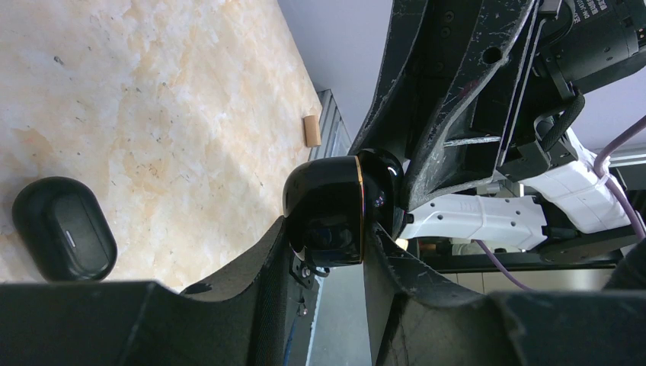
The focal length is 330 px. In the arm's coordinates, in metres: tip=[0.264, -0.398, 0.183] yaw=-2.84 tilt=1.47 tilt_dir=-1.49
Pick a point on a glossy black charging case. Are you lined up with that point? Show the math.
Glossy black charging case: pixel (59, 219)
Spot straight below the gripper: (328, 225)
Gap right in the picture ≈ -0.037 m
Gap up in the picture ≈ 0.012 m
Picture right, in the arm's axes = (cos(yaw), sin(yaw)) = (cos(-2.84), sin(-2.84)) = (-0.955, -0.297)
Picture up, in the arm's axes = (-sin(yaw), cos(yaw)) = (0.297, -0.955)
Move = gap right × picture right + gap up × picture up = -0.037 × (-0.955, -0.297) + 0.012 × (0.297, -0.955) = (0.039, 0.000) m
Goal = tip + move = (0.264, -0.398) + (0.039, 0.000) = (0.303, -0.398) m
Length of the move = √(0.039² + 0.000²) = 0.039 m
Lined up (within 0.02 m)? 0.039 ≥ 0.02, so no
